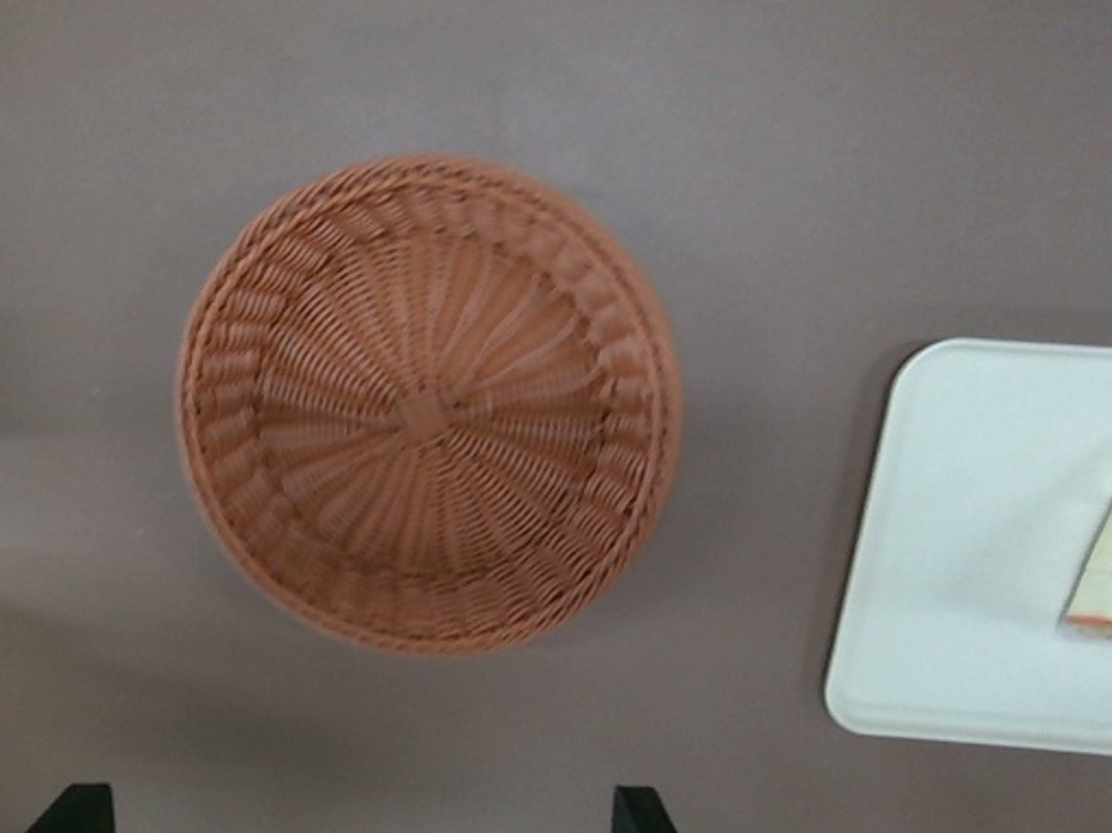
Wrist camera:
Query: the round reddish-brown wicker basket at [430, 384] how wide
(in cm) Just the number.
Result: 28.9
